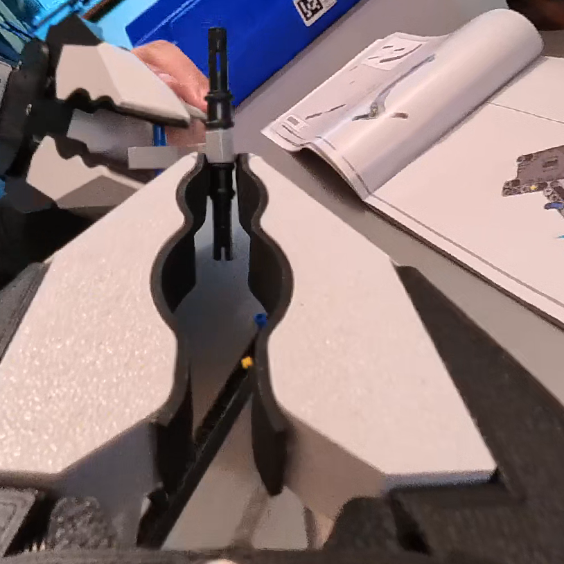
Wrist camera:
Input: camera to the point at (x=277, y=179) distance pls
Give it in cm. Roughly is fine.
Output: 12
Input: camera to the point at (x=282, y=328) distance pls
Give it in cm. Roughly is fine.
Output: 8
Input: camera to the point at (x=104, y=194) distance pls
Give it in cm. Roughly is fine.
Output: 20
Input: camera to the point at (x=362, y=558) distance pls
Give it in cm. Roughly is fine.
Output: 6
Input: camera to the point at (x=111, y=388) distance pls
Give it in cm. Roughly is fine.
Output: 7
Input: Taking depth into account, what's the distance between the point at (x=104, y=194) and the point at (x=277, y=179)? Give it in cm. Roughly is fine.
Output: 11
